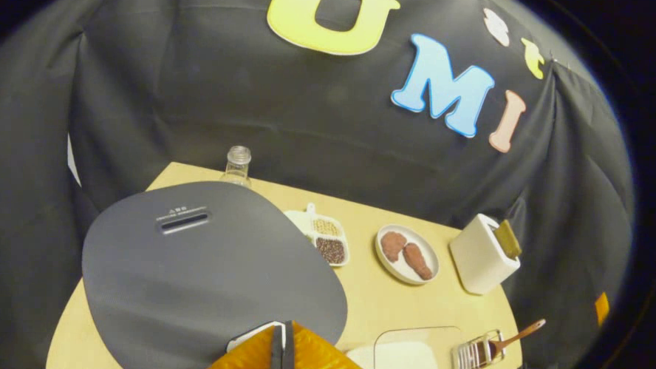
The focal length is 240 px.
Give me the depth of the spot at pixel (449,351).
359mm, roughly.
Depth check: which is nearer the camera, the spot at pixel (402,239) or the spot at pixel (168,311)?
The nearer one is the spot at pixel (168,311).
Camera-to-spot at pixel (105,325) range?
81mm or so.
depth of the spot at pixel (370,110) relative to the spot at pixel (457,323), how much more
209mm farther.
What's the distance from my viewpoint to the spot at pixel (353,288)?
Maybe 455mm.
